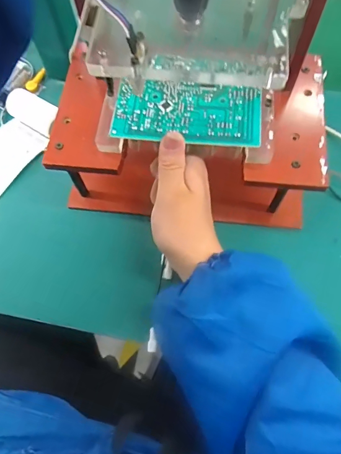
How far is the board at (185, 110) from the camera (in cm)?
31.8
